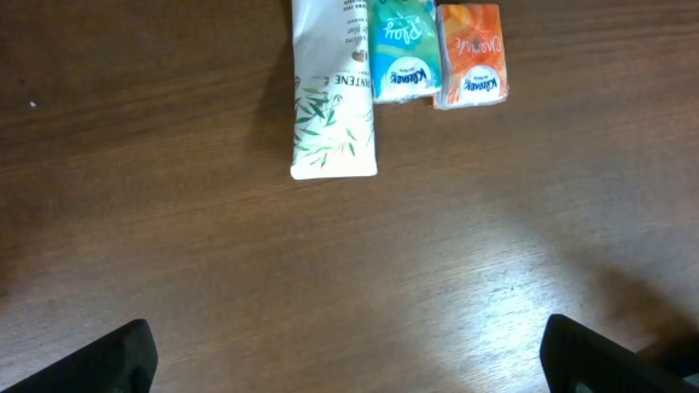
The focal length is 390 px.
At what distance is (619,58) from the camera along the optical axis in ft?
1.16

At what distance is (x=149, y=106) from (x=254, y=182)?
0.09m

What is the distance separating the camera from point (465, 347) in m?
0.35

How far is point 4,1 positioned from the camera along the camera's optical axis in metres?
0.25

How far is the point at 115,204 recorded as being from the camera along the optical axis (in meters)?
0.28

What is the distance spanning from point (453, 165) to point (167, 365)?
0.28 meters

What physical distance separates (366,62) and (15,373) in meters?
0.33

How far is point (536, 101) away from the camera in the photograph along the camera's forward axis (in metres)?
0.34

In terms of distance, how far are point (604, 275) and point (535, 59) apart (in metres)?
0.21

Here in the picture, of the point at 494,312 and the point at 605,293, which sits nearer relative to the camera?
the point at 494,312

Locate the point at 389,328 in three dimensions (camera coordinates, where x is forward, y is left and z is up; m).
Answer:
(0.330, -0.034, -0.112)

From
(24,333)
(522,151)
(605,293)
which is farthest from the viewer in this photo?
(605,293)

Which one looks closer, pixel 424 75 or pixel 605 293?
pixel 424 75

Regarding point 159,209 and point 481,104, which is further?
point 481,104

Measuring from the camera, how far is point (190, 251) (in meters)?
0.29

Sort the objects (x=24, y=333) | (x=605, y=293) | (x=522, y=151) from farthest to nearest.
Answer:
(x=605, y=293), (x=522, y=151), (x=24, y=333)

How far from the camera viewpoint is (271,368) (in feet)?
1.02

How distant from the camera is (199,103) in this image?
28.3cm

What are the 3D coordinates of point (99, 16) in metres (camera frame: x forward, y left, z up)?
(0.265, 0.169, 0.122)

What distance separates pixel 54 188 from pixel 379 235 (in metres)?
0.24

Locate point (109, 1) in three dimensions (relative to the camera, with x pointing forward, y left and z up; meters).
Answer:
(0.266, 0.163, 0.132)

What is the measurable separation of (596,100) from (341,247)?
26.7cm

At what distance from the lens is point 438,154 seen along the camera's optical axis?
32.5cm
